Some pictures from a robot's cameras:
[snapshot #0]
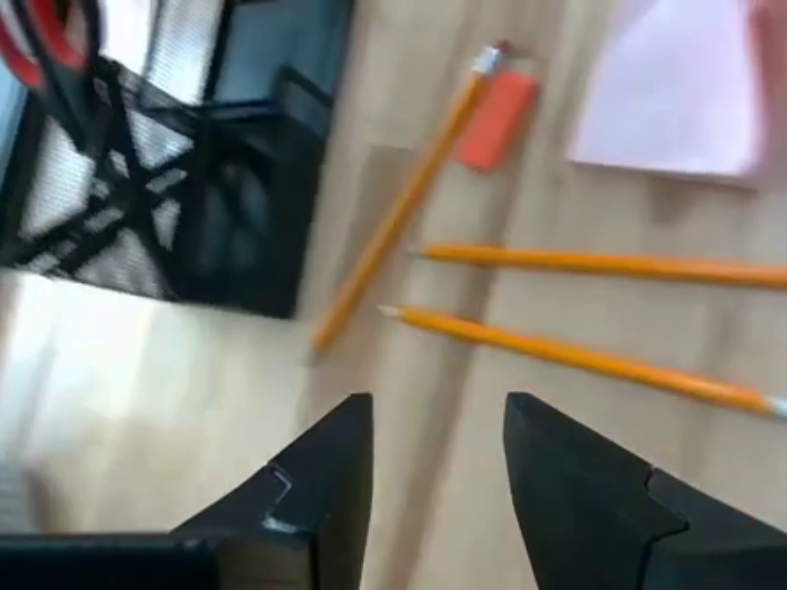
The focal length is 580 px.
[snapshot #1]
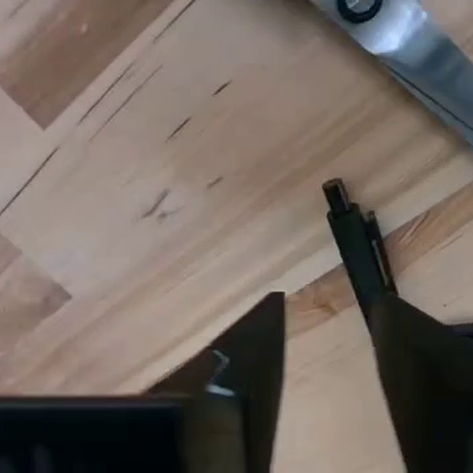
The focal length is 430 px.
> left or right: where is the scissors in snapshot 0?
left
